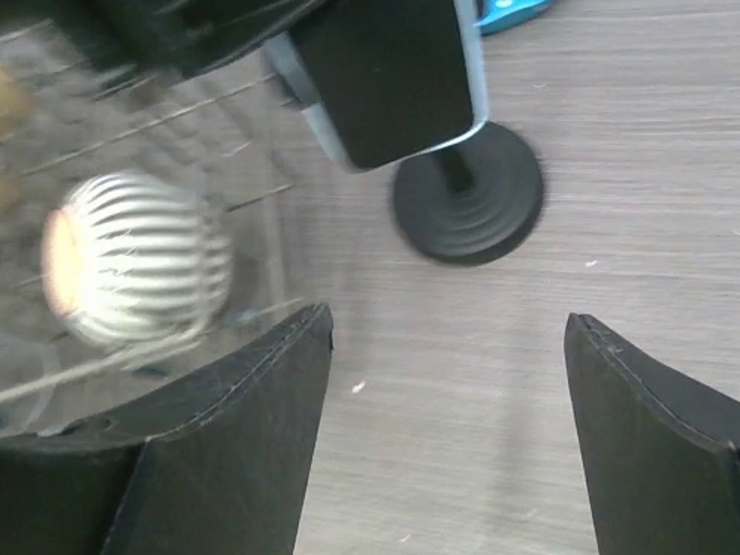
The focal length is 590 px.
Q: what sideways move puts the gripper in line with the phone near (386, 63) (m)?
A: 0.026 metres left
Q: Current distance from fingertips to the stand near (470, 198) (m)?
A: around 0.259 metres
Q: How far does the phone near (386, 63) lie from the point of view of this shot (m)?
A: around 0.236 metres
